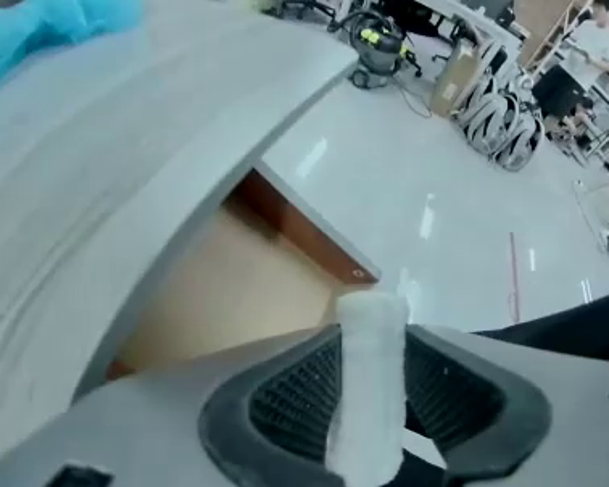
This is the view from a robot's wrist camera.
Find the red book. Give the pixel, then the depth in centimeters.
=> not visible
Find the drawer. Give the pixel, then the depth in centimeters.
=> x=221, y=286, 24 centimeters
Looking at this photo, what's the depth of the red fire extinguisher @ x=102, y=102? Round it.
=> no red fire extinguisher in this image
